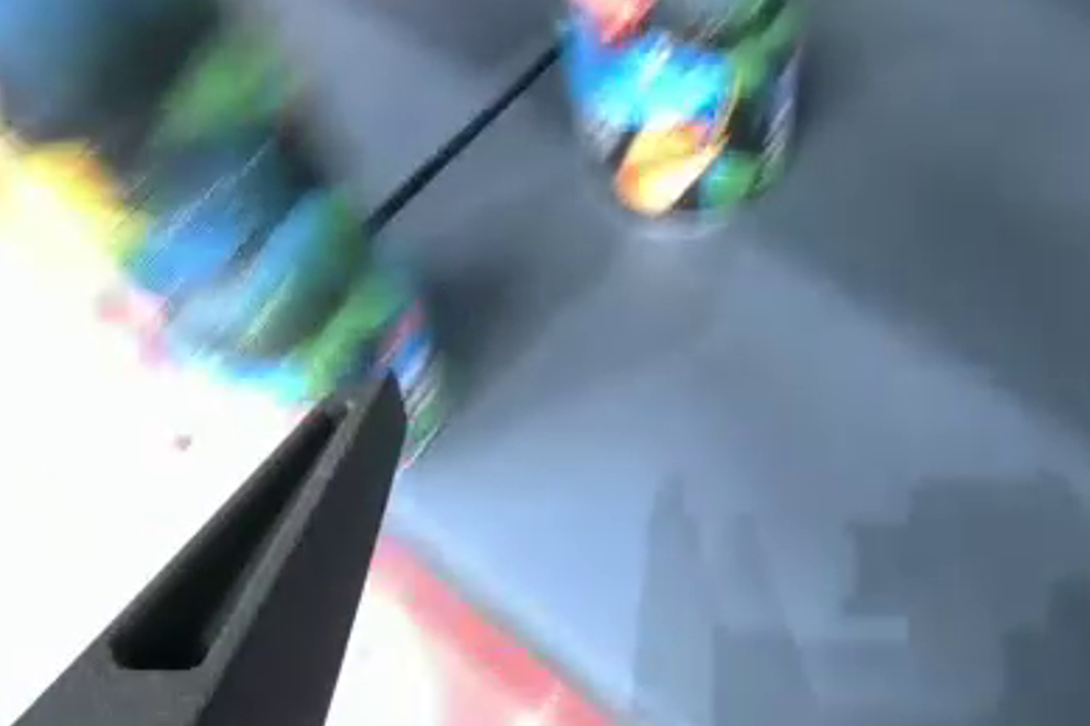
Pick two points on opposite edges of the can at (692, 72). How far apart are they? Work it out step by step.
Real size ≈ 6.4 cm
Edge pixels: (567, 72), (797, 72)
Apparent size = 797 - 567 = 230 px
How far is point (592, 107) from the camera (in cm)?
26.5
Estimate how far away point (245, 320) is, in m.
0.182
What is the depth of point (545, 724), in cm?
23.6
